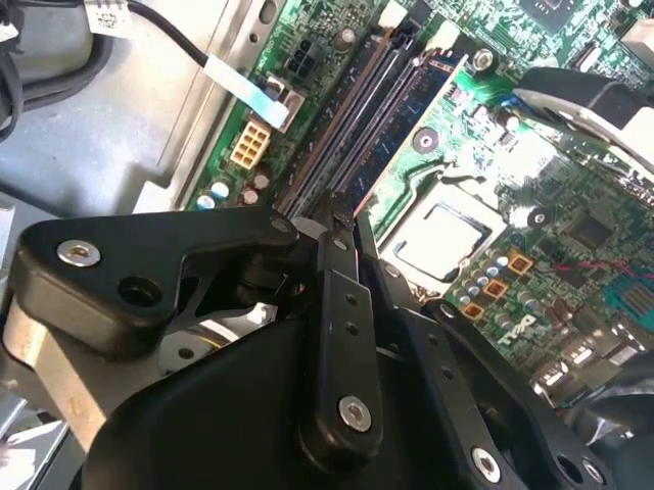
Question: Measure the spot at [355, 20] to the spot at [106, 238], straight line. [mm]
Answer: Approx. 129 millimeters

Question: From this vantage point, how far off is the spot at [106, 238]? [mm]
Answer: Approx. 76 millimeters

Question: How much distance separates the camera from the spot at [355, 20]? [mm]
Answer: Approx. 156 millimeters

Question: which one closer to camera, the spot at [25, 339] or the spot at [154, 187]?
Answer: The spot at [25, 339]

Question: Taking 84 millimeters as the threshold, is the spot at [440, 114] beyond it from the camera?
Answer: Yes

